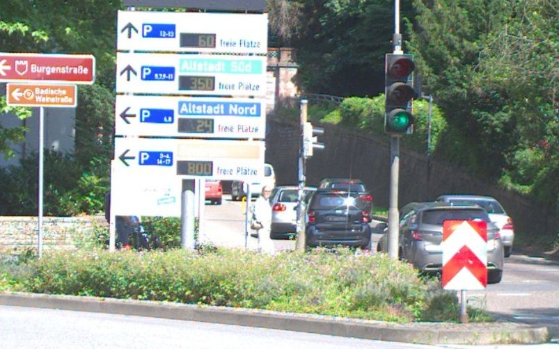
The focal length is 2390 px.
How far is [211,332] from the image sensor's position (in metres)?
26.5

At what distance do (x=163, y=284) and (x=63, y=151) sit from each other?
3020cm

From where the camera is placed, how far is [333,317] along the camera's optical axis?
27.2 m

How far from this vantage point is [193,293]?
101ft

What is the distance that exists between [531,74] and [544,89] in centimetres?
161

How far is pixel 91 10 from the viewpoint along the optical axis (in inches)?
2107

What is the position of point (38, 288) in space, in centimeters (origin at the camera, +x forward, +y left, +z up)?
(3261, 331, -156)

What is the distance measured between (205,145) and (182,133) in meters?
0.37

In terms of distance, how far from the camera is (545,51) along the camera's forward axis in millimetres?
58175

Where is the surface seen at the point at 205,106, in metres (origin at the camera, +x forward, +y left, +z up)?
(33.57, 1.05, 0.96)

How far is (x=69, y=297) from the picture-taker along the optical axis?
31675 millimetres

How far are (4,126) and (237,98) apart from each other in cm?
2090

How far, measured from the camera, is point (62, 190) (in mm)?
55318

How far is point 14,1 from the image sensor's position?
51352mm

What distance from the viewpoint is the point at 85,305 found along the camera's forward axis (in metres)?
31.5

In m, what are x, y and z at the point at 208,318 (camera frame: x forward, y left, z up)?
(29.23, 0.87, -1.75)
